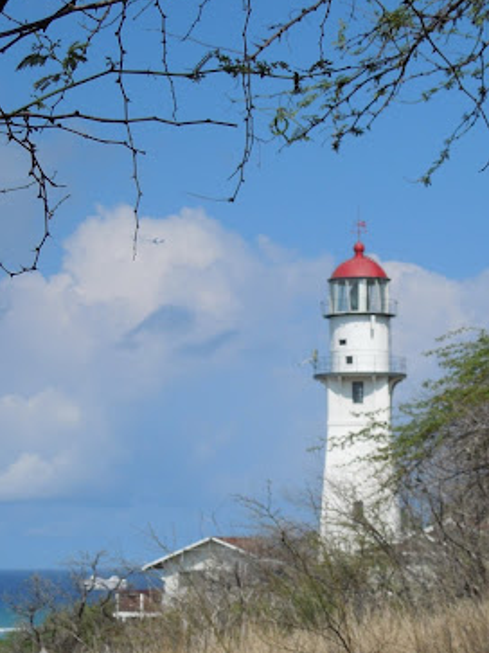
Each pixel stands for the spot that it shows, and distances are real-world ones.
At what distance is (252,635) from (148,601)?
6111 mm

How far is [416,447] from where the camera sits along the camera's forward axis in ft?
51.8

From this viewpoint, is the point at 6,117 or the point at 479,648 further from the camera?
the point at 479,648

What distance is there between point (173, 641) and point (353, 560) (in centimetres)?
441

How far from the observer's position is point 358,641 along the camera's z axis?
8.82 metres

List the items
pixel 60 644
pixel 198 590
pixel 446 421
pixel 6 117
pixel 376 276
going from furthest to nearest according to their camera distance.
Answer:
pixel 376 276
pixel 60 644
pixel 446 421
pixel 198 590
pixel 6 117

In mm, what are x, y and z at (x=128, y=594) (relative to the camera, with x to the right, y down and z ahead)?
(-1746, 4027, 19275)

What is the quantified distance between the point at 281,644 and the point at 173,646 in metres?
1.59

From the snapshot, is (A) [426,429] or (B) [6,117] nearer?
(B) [6,117]

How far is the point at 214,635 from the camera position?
362 inches

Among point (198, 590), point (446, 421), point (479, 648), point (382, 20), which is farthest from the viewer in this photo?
point (446, 421)

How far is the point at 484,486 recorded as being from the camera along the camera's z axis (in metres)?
13.3

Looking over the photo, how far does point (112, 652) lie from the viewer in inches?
512

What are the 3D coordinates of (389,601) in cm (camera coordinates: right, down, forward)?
(133, 254, 1172)

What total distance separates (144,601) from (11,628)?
13.0 feet

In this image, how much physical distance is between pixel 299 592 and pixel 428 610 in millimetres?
1353

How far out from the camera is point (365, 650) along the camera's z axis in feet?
29.1

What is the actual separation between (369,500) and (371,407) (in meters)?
25.8

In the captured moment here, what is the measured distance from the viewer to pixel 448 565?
13.4 meters

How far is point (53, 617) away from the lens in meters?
17.7

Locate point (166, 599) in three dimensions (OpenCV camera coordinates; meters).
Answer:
(-0.89, 3.11, 14.56)

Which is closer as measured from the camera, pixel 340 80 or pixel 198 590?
pixel 340 80

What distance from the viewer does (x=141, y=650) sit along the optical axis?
10.4 metres
